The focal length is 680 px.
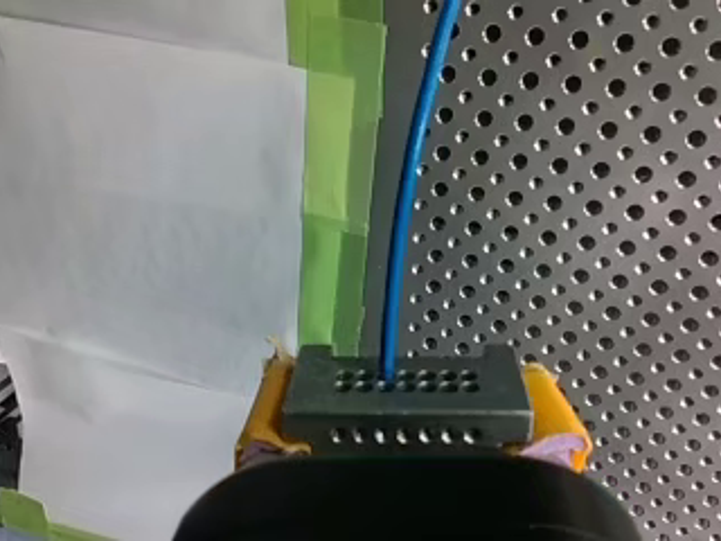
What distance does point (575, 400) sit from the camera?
40.1 cm

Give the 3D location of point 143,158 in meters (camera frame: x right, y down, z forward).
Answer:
(-0.131, -0.067, 0.421)

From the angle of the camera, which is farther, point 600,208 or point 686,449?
point 686,449

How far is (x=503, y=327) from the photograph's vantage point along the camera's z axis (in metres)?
0.40

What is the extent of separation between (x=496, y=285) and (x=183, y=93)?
8.11 inches

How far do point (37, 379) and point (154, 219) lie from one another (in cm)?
22.9

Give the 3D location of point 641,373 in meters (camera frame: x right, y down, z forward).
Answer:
(0.161, 0.059, 0.380)

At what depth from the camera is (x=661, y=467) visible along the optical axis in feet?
1.33

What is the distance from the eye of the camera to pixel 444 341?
409 millimetres

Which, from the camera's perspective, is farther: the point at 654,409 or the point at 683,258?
the point at 654,409

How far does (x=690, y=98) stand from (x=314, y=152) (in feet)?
0.63

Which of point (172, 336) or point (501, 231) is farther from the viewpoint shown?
point (172, 336)

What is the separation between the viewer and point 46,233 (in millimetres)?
484

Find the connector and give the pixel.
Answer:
(406,393)

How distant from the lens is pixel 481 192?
364 mm

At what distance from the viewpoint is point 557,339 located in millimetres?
386

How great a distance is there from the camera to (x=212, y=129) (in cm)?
39.4

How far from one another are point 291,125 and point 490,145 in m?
0.11
